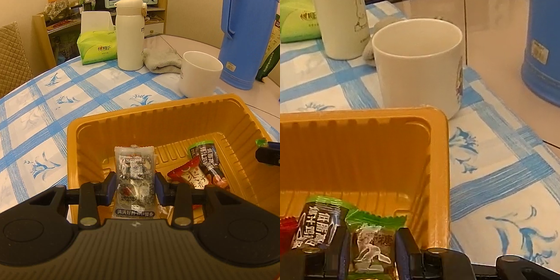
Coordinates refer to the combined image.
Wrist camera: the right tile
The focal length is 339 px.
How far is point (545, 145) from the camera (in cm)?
28.8
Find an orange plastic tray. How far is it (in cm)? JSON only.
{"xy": [300, 149], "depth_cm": 27.2}
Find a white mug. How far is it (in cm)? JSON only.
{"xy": [418, 64], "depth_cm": 27.2}
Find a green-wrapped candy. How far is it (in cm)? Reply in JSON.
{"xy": [373, 240], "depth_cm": 13.0}
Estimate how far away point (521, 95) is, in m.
0.351
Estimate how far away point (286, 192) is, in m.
0.296
